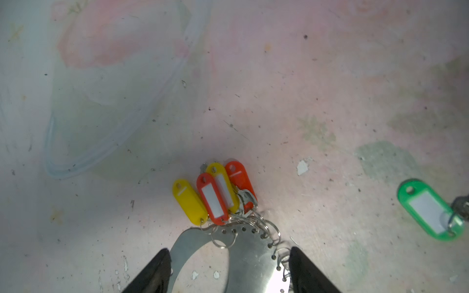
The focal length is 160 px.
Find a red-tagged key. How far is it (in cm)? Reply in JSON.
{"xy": [207, 188], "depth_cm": 15.7}
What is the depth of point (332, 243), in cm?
14.4
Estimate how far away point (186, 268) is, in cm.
17.1
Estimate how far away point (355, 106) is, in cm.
13.8
